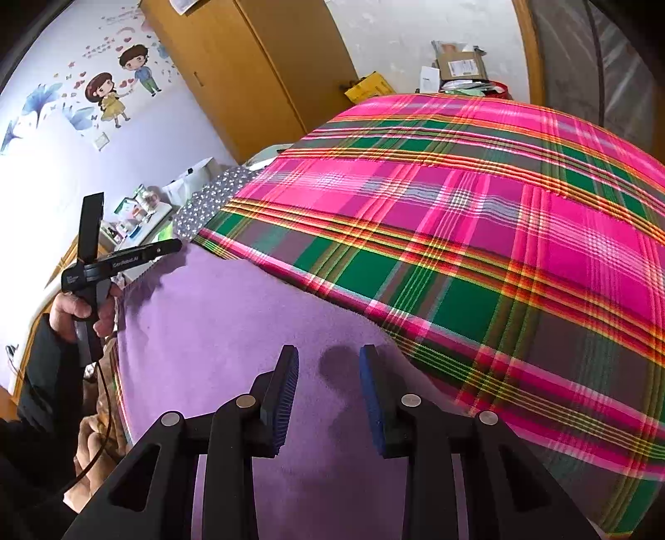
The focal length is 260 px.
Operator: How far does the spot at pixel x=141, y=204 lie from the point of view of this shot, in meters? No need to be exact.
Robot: 1.06 meters
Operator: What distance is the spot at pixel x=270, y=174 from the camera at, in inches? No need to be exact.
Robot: 14 inches
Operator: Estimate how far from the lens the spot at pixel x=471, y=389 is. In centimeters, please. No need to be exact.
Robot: 11 centimeters
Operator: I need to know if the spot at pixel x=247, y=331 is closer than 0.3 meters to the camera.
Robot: Yes
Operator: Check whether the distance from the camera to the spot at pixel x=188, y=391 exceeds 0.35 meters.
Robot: No
